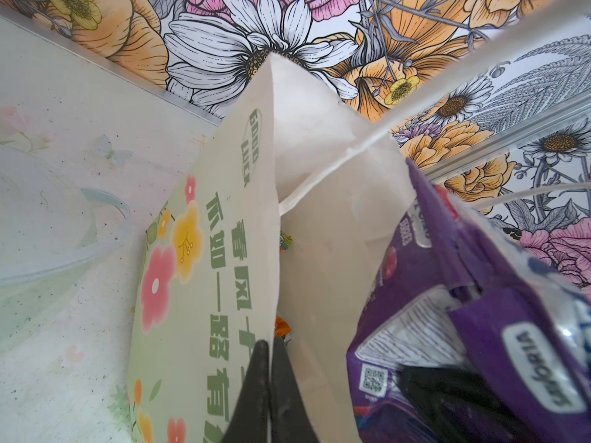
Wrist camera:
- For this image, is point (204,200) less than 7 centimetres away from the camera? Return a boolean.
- false
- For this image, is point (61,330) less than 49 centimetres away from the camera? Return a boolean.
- true
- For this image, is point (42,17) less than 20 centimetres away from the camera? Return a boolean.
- false
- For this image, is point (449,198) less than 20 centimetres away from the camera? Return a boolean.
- true
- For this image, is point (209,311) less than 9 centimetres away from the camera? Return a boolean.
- false
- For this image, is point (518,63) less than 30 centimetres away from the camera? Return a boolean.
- false
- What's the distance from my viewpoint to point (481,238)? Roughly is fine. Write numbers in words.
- ten centimetres
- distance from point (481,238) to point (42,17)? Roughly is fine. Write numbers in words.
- fifty-three centimetres
